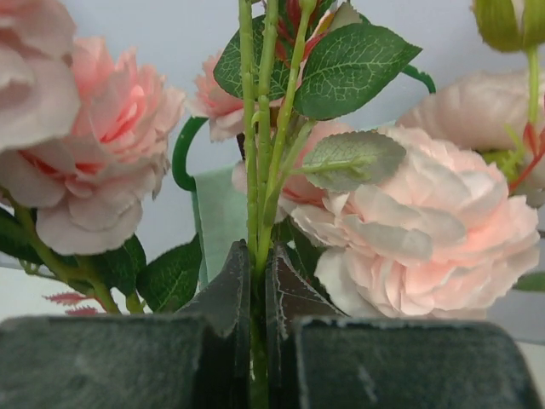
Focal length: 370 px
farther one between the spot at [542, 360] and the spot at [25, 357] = The spot at [542, 360]
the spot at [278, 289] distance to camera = 3.7 inches
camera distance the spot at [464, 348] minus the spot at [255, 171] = -3.7 inches
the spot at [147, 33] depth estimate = 23.1 inches
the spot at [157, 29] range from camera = 23.0 inches
